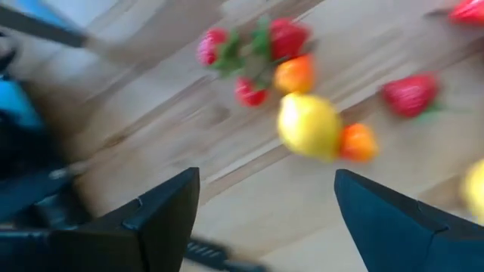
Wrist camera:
Along the tool axis, the red strawberry at pixel x=409, y=94 sits beyond the tool tip by 0.082 meters.
The horizontal offset in the image from the tool tip to the small orange fruit at pixel x=358, y=150 is 0.078 meters right.
In the photo, the red strawberry at pixel x=409, y=94 is found to the right of the gripper.
In the left-right direction, the yellow lemon at pixel x=310, y=120 is displaced from the claw by 0.038 meters right.
Measured in the wrist cam image, the yellow lemon at pixel x=310, y=120's vertical distance from the end effector's aim line is 0.007 meters up.
